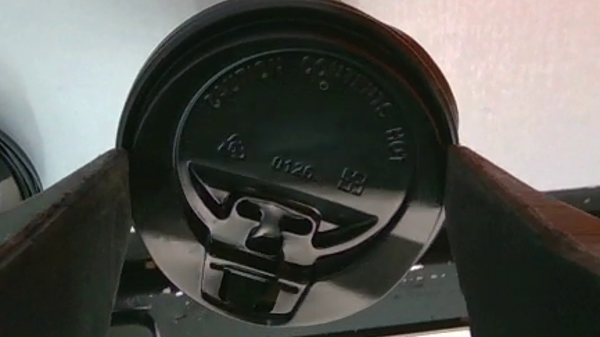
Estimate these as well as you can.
(1) How far away from the viewer does the black lid near x=288, y=126 sit (millimetres)? A rough figure will do. Say it as you would aloud.
Solution: one hundred thirty-eight millimetres
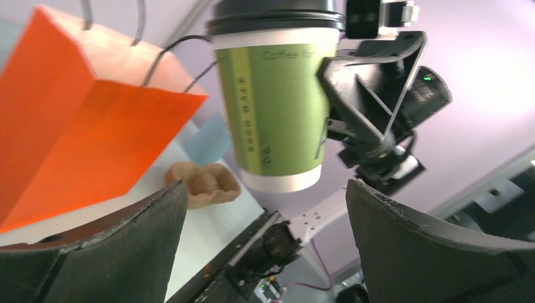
(2) How far away from the viewer does the orange paper bag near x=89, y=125 sit (millimetres)? A rough figure will do. Say it as you would aloud.
Solution: three hundred six millimetres
